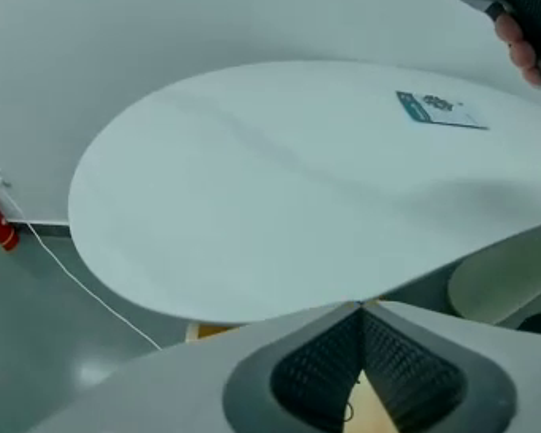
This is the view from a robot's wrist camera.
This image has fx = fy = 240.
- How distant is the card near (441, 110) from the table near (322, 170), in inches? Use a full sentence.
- The straight-line distance between the table near (322, 170) and the card near (441, 110) is 10.4 inches.
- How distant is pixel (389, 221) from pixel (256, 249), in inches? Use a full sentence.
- The straight-line distance between pixel (256, 249) and pixel (389, 221) is 4.3 inches.
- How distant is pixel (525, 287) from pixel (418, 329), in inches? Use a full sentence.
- The straight-line distance between pixel (418, 329) and pixel (525, 287) is 31.3 inches.
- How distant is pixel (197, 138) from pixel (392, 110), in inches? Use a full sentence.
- The straight-line distance between pixel (392, 110) and pixel (197, 138) is 11.1 inches.
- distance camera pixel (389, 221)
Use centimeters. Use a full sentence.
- The distance between the lens and pixel (389, 221) is 18.3 centimeters.
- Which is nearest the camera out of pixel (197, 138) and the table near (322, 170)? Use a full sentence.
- Between pixel (197, 138) and the table near (322, 170), the one more in the foreground is the table near (322, 170).
